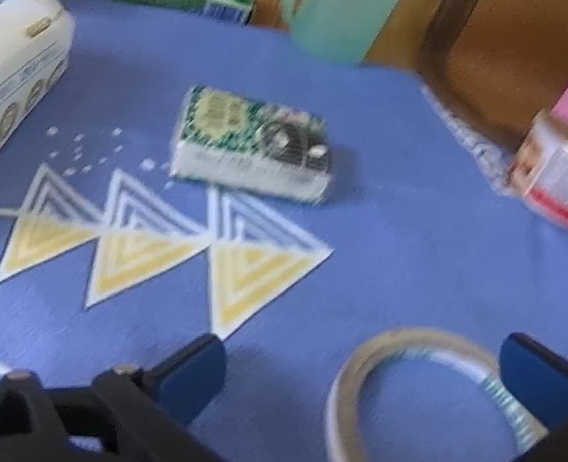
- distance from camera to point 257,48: 374 mm
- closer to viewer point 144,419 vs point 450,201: point 144,419
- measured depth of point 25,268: 161 mm
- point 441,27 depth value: 466 mm
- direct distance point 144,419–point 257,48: 344 mm
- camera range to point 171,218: 204 mm
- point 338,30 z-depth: 397 mm
